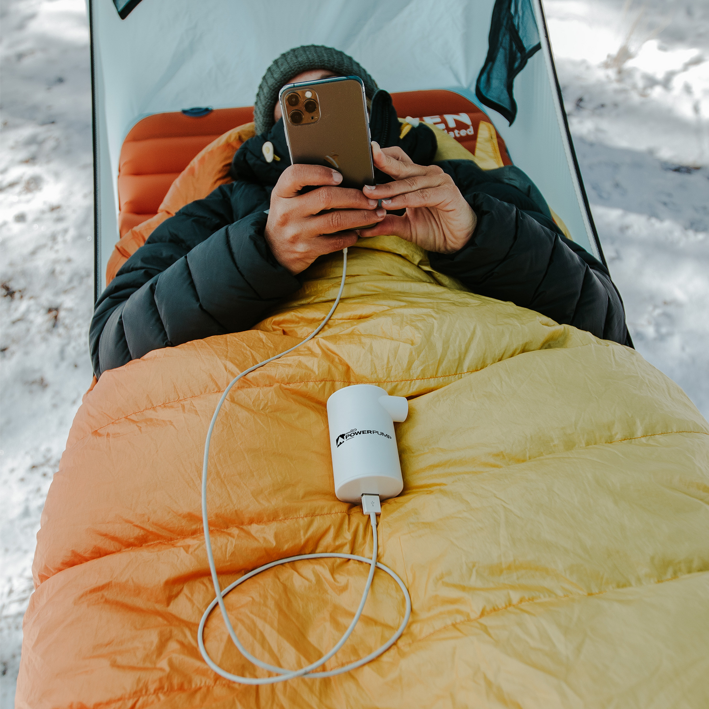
nearer the camera, the spot at (x=502, y=511) or the spot at (x=433, y=258) = The spot at (x=502, y=511)
depth reading for the smartphone located at (x=329, y=127) = 26 inches
range to the spot at (x=583, y=414) = 25 inches
the spot at (x=218, y=451) camera distance = 24 inches
